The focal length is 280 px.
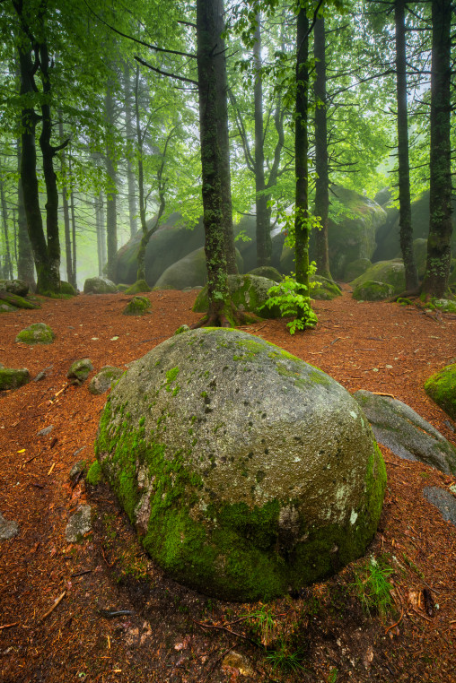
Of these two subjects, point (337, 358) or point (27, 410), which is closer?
point (27, 410)

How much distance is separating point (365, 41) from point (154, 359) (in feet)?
47.4

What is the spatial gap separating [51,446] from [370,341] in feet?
18.4

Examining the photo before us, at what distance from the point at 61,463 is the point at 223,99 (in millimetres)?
11652

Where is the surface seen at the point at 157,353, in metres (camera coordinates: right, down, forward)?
(-0.67, 0.11, 2.71)

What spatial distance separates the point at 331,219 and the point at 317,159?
392 cm

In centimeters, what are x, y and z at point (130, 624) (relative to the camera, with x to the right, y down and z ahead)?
(-57, 166, 171)

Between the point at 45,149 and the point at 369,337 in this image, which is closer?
the point at 369,337

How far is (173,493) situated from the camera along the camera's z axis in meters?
1.96

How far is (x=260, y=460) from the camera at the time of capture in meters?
1.85

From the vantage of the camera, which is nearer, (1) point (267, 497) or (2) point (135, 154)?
(1) point (267, 497)

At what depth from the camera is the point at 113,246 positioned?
19527mm

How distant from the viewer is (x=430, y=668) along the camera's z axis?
157cm

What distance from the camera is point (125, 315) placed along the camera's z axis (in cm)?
840

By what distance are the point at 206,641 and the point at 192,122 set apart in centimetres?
1843

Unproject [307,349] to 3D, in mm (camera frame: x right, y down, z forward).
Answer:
(1536, 137, 5480)

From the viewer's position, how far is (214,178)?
18.3 ft

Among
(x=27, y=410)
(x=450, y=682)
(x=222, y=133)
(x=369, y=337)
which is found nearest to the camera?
(x=450, y=682)

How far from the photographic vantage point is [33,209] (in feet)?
33.7

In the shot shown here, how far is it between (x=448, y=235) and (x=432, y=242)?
416 mm

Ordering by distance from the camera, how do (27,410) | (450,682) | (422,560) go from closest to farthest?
(450,682) < (422,560) < (27,410)

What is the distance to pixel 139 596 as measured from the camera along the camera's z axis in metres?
1.82

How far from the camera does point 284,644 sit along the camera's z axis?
1.60 m
